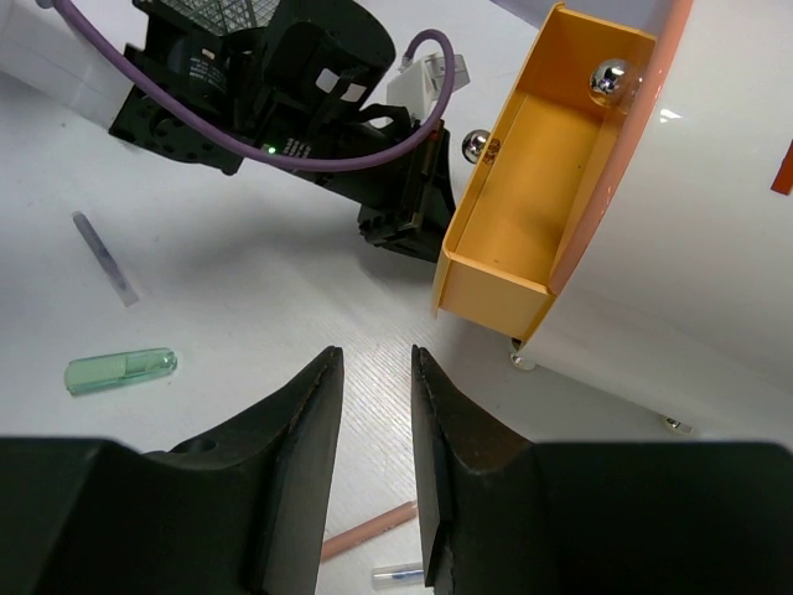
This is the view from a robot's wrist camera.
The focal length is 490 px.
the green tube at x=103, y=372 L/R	Left.
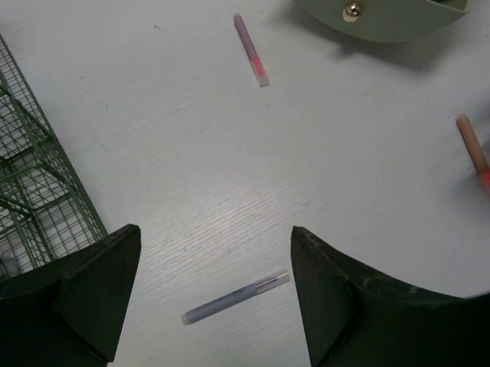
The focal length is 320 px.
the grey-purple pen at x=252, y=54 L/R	Right.
